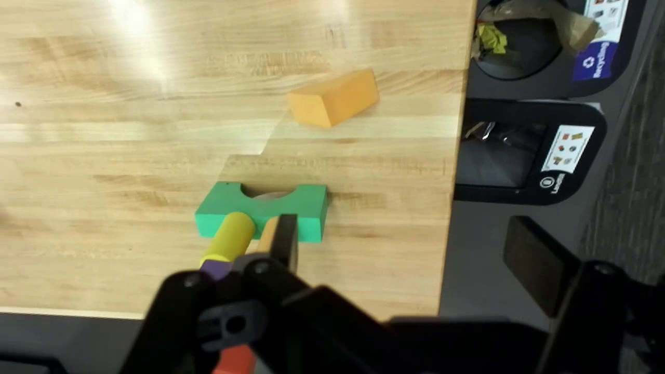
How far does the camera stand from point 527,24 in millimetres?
910

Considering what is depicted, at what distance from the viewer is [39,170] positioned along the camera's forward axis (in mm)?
544

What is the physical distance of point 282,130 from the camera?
472mm

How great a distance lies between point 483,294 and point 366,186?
1.72 m

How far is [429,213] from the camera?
52.0 centimetres

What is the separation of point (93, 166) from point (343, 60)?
37.9cm

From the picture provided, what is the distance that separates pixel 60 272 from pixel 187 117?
41.9 centimetres

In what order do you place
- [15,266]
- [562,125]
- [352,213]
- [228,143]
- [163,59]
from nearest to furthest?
[163,59], [228,143], [352,213], [15,266], [562,125]

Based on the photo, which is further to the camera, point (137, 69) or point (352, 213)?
point (352, 213)

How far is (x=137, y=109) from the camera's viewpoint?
0.48 meters

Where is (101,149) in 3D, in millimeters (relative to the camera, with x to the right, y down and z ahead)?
(-311, -52, 514)

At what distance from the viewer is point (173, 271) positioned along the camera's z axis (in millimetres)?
634

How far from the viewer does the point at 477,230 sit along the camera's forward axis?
68.18 inches

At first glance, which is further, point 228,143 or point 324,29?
point 228,143

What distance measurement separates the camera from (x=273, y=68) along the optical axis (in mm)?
433

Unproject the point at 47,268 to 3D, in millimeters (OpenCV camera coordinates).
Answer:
(-496, 141, 662)

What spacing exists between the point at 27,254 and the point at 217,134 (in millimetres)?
445

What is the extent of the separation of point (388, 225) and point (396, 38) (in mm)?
254

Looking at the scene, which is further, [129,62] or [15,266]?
[15,266]

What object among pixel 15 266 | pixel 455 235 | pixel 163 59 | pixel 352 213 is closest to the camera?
pixel 163 59

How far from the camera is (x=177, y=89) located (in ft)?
1.50

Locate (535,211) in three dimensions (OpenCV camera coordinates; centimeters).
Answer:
(87.6, 10.2, 164.6)

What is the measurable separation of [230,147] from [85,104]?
18.7 cm
